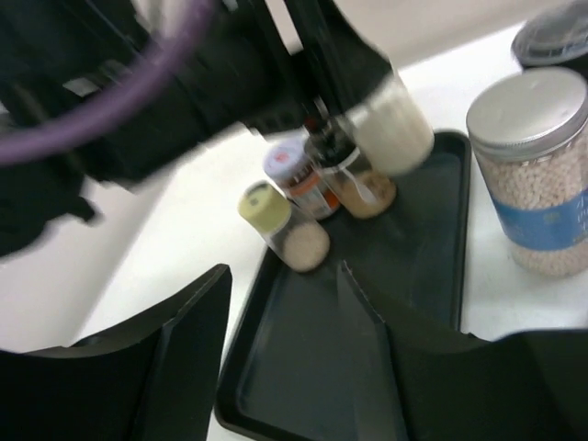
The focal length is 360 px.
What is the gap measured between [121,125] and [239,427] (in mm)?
291

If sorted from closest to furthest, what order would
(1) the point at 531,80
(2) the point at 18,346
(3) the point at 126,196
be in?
(1) the point at 531,80 → (2) the point at 18,346 → (3) the point at 126,196

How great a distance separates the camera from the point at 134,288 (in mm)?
666

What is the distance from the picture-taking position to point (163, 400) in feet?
0.239

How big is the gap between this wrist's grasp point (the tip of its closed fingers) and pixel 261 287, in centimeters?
29.7

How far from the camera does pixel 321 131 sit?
36.3 cm

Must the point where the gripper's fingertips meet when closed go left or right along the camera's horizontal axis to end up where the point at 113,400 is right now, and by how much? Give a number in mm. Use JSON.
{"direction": "left", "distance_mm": 23}

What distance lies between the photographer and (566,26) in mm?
233

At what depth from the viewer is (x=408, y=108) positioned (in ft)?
0.989

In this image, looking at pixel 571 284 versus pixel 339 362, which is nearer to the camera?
pixel 571 284

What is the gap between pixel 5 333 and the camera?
2.154 feet

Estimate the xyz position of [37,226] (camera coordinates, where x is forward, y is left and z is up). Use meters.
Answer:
(0.173, 0.125, -0.001)

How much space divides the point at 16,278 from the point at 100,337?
2.558 feet

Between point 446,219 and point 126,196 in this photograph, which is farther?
point 126,196

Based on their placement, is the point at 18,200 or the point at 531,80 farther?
the point at 531,80

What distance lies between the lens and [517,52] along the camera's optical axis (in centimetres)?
25.1

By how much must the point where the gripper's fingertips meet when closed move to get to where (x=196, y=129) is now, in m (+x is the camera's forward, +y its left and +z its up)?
(0.045, 0.049, 0.070)

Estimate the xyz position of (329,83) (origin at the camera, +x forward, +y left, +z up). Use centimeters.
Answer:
(21.9, -2.1, 8.5)

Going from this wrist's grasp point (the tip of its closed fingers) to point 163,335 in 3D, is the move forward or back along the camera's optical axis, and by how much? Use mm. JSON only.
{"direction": "back", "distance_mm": 72}

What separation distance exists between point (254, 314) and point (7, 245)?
281 millimetres

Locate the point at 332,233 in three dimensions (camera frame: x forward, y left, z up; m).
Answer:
(0.442, -0.045, -0.012)

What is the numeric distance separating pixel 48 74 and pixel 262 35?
0.111 metres

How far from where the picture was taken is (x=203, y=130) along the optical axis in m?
0.198

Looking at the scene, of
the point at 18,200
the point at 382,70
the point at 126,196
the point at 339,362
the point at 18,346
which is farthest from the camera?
the point at 126,196

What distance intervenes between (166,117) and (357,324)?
0.144 metres

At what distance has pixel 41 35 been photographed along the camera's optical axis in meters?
0.148
